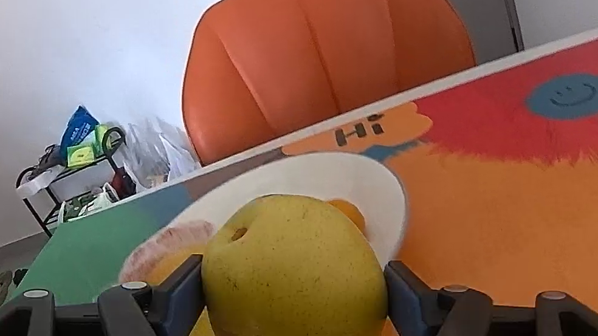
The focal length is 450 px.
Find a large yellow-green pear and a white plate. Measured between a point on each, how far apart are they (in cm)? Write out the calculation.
Large yellow-green pear: pixel (293, 278), depth: about 10.9 cm
White plate: pixel (357, 180), depth: about 32.6 cm
Offset in the image plane: about 4.6 cm
Depth offset = 32.6 - 10.9 = 21.7 cm
Distance = sqrt(offset in the image plane^2 + depth offset^2) = sqrt(4.6^2 + 21.7^2) = 22.2 cm
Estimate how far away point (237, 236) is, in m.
0.124
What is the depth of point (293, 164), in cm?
37.1
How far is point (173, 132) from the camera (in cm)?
202.1
